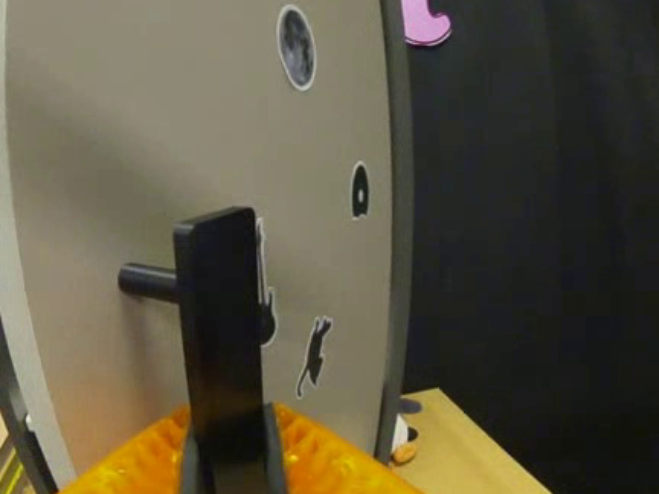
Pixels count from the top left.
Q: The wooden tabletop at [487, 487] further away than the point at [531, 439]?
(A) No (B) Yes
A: A
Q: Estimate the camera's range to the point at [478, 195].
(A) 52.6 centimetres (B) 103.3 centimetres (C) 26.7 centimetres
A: B
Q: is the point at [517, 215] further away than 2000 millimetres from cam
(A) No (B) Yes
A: A
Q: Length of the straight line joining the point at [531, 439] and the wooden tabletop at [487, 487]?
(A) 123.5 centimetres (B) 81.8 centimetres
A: B
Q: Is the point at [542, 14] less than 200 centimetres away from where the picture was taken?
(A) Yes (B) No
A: A
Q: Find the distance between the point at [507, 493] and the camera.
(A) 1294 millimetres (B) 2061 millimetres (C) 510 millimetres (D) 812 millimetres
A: C
